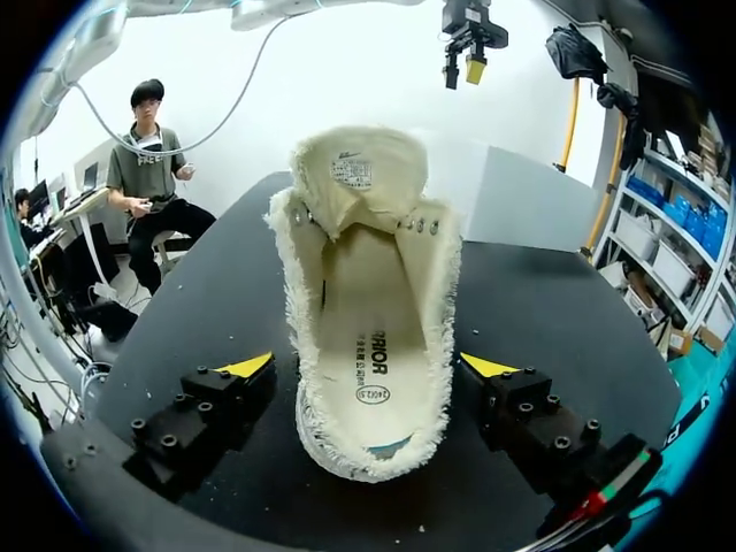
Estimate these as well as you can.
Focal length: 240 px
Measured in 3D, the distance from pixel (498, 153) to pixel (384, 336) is 26.8 cm.
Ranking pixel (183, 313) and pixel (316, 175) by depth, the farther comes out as pixel (183, 313).
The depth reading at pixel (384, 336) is 14.7 cm.
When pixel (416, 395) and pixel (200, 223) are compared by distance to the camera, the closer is pixel (416, 395).
